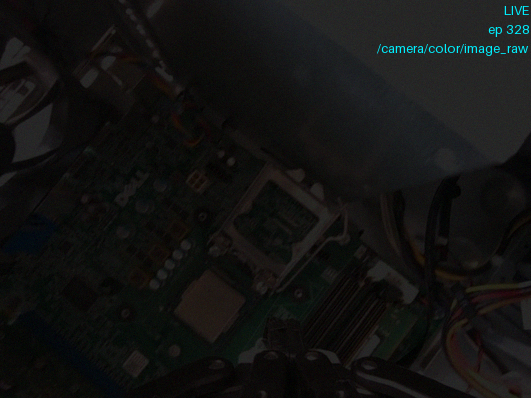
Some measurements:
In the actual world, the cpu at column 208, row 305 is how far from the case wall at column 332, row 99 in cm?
about 14.5 cm
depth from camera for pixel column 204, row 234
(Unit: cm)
about 20.4 cm
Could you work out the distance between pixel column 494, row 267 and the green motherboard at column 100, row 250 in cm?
about 25.1 cm
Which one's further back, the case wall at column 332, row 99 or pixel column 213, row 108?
pixel column 213, row 108
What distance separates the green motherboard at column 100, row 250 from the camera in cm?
about 20.2 cm
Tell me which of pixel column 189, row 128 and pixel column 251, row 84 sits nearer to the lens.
pixel column 251, row 84
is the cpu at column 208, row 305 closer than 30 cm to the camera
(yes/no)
yes
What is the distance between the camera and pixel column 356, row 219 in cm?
about 21.4 cm
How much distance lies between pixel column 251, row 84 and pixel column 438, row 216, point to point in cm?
about 16.0 cm
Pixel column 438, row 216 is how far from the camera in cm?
about 21.5 cm
